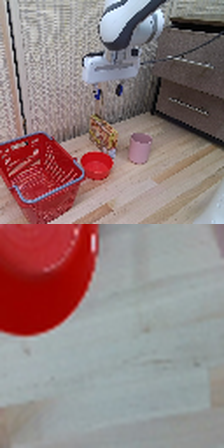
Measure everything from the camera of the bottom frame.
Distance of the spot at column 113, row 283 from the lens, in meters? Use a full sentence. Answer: The spot at column 113, row 283 lies at roughly 0.327 meters from the camera.
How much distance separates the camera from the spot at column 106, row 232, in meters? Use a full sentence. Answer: Measured from the camera, the spot at column 106, row 232 is 0.312 meters away.
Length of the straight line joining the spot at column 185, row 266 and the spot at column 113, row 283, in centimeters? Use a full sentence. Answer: A straight line from the spot at column 185, row 266 to the spot at column 113, row 283 would be 5.6 centimeters long.
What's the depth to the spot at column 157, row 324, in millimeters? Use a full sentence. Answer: Relative to the camera, the spot at column 157, row 324 sits at a depth of 340 millimeters.
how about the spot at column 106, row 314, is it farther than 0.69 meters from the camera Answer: no
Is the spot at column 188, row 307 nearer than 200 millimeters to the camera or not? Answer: no
